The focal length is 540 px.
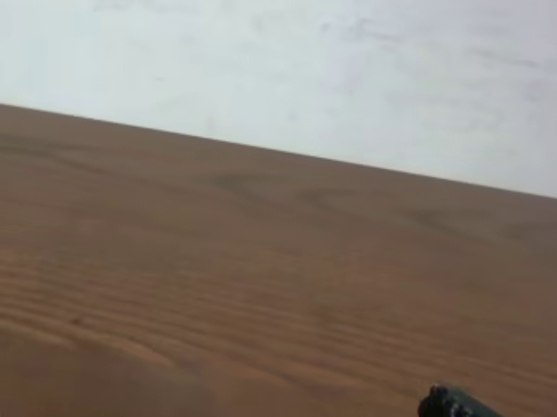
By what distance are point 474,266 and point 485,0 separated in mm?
263

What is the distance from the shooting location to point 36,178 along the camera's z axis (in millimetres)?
463

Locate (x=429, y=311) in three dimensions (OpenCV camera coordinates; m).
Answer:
(0.110, 0.077, 0.410)

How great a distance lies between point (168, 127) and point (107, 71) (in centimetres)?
9.0

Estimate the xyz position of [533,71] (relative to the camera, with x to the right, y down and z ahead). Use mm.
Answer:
(256, -139, 584)

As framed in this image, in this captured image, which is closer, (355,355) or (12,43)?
(355,355)

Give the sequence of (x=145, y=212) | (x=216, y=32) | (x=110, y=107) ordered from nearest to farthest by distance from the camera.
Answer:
(x=145, y=212), (x=216, y=32), (x=110, y=107)

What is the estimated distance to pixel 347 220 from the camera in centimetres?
50.7

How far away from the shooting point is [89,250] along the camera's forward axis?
0.387 metres

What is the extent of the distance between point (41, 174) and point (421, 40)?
39.7 cm

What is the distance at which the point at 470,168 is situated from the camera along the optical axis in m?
0.636

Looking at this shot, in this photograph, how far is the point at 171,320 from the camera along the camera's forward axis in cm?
34.1

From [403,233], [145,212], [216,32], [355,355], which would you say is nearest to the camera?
[355,355]

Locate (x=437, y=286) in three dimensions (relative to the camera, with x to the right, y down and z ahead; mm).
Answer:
(125, 62, 441)

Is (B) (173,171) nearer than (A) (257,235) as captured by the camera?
No

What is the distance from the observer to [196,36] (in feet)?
1.833

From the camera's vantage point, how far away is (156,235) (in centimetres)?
42.3

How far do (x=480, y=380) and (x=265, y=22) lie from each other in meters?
0.387

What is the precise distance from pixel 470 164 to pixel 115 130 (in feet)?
1.316

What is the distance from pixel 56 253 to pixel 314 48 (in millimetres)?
340

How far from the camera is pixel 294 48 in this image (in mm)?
567

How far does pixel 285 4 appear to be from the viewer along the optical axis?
1.789 ft

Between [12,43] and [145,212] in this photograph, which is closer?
[145,212]
